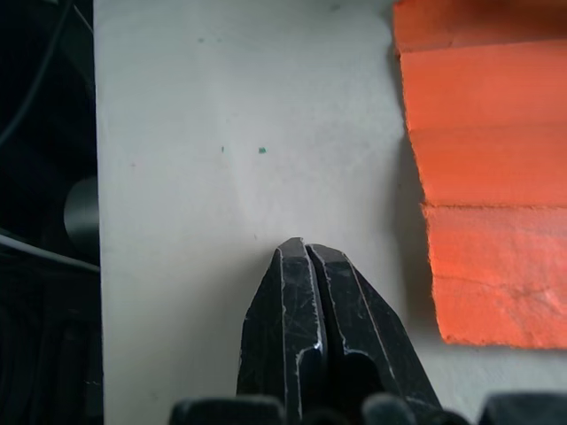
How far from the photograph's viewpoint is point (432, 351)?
0.09 meters

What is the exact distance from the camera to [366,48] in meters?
0.14

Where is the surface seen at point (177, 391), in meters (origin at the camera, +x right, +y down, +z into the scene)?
(-0.028, 0.048, 0.091)

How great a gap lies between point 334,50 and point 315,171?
57 mm

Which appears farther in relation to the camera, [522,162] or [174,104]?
[174,104]

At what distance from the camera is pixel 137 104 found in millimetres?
144

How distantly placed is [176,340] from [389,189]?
0.08m

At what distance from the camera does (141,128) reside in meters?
0.14

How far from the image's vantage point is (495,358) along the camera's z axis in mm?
90

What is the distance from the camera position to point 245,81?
142 mm

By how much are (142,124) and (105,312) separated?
0.243 ft

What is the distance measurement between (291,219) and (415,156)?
0.04 meters

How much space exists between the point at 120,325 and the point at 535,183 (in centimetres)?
12.9

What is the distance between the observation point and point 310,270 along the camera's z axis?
0.07 metres

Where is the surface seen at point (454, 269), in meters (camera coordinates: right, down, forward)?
(0.045, 0.015, 0.090)

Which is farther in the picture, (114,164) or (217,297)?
(114,164)

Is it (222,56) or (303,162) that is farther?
(222,56)

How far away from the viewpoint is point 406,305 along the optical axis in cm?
9.8

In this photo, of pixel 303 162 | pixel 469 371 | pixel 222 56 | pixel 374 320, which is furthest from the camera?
pixel 222 56

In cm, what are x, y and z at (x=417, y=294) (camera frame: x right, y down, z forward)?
(3.8, 2.4, 9.8)

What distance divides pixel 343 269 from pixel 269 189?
5.2 cm

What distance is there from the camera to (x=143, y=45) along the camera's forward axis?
0.16 m

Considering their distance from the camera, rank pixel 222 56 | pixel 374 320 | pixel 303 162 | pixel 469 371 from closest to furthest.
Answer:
pixel 374 320 → pixel 469 371 → pixel 303 162 → pixel 222 56
